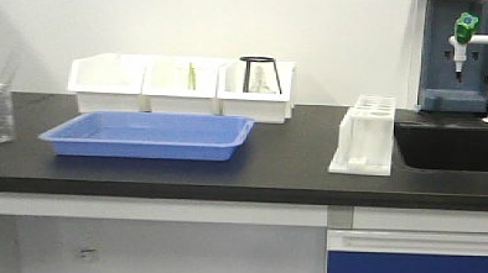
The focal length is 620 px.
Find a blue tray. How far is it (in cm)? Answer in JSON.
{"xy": [98, 129], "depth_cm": 118.6}
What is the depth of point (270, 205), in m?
0.905
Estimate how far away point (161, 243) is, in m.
1.334
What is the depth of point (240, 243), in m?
1.330
